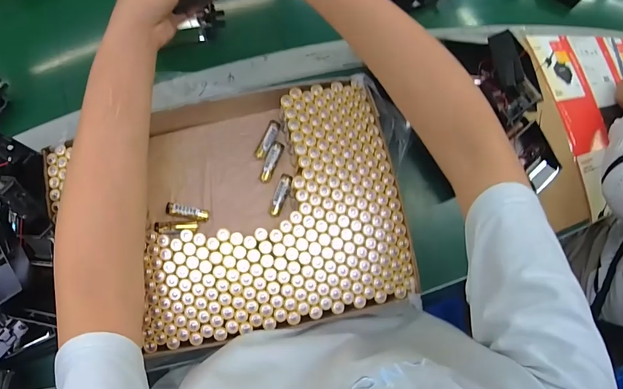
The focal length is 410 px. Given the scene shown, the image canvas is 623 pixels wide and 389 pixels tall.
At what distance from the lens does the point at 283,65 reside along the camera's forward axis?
513 mm

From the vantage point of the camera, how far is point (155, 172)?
1.459 ft

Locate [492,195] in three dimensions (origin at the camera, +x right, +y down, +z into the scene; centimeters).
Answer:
(14.5, -0.4, 29.9)

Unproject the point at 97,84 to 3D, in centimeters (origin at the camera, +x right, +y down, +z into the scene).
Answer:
(-18.3, -10.5, 31.9)

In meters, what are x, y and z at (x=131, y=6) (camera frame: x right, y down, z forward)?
(-0.157, -0.187, 0.333)

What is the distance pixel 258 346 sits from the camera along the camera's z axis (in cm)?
34.7

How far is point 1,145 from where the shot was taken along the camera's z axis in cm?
35.4

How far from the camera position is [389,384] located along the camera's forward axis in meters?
0.250

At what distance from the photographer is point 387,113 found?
476mm

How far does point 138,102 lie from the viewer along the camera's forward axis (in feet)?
1.101

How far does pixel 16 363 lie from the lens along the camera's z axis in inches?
13.60

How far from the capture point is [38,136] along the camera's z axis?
1.425 feet
